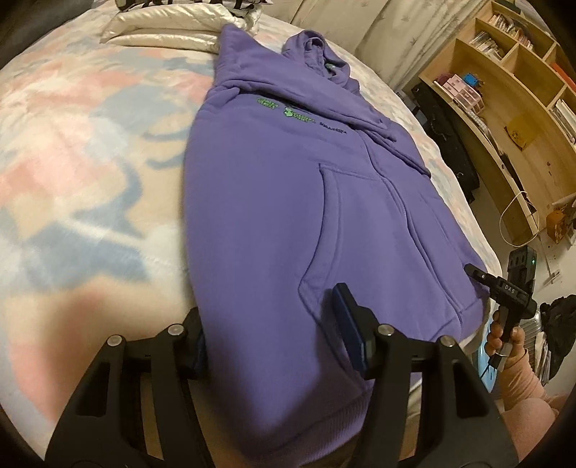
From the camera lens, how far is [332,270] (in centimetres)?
14.1

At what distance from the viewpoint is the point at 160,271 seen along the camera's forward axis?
10.9 cm

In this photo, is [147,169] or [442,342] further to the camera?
[147,169]

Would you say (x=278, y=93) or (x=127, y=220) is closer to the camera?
(x=127, y=220)

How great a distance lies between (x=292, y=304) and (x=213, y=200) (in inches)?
3.00

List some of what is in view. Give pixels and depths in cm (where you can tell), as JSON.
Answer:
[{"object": "cream duvet", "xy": [169, 25]}, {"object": "purple hoodie", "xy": [273, 187], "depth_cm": 15.8}, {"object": "pastel patterned blanket", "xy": [79, 172]}]

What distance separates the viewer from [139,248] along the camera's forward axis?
0.361 feet

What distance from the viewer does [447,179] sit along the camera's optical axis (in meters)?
0.633

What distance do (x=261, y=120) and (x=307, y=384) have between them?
215 millimetres

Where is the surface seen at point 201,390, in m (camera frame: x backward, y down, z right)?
(-0.079, 0.077, -0.039)

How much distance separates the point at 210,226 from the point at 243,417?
10.2 cm

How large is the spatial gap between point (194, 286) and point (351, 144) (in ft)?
0.797

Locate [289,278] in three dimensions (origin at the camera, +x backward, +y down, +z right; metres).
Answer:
(-0.126, 0.029, 0.004)

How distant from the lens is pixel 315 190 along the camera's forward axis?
0.176m

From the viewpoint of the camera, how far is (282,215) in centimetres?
14.8

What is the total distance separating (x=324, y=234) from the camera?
15.4cm

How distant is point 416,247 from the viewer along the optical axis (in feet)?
0.691

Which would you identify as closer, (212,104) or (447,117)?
(212,104)
